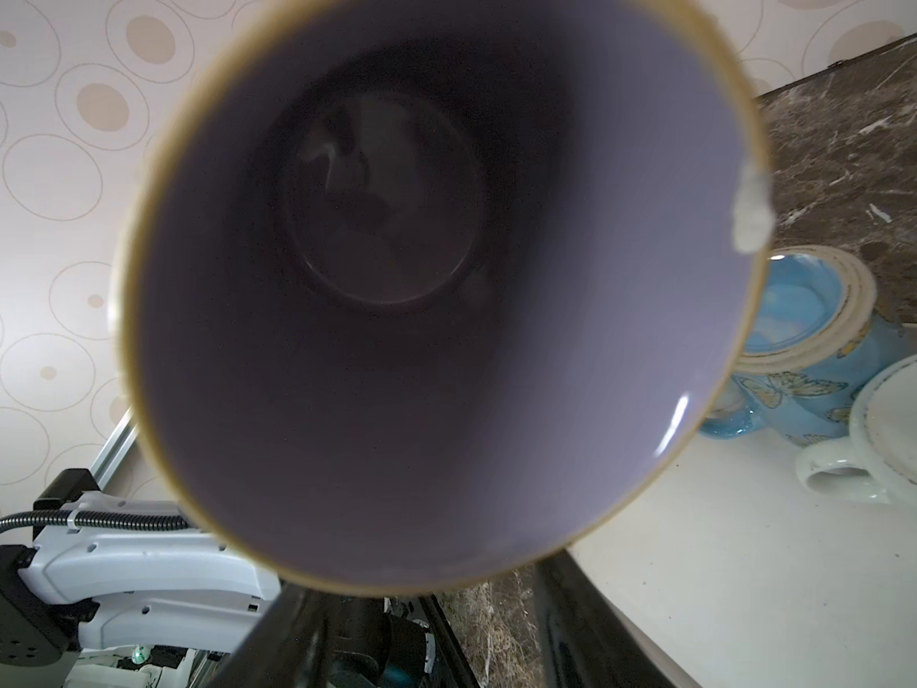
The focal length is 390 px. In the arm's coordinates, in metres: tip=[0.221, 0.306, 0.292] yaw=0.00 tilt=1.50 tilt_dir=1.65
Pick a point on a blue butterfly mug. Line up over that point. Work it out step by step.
Blue butterfly mug: at (816, 357)
Where the gripper would land: below the picture
Gap right in the picture ≈ 0.112 m
Gap up in the picture ≈ 0.107 m
Picture right, in the arm's axes = (cos(yaw), sin(yaw)) = (cos(0.00), sin(0.00)) = (1.000, 0.000)
Picture up, in the arm's axes = (-sin(yaw), cos(yaw)) = (0.000, 1.000)
Move = gap right × picture right + gap up × picture up = 0.112 × (1.000, 0.000) + 0.107 × (0.000, 1.000) = (0.112, 0.107) m
New position = tip + move = (0.221, 0.306) + (0.112, 0.107) = (0.333, 0.413) m
Length of the move = √(0.112² + 0.107²) = 0.155 m
Lined up before moving (within 0.02 m)? 0.155 ≥ 0.02, so no
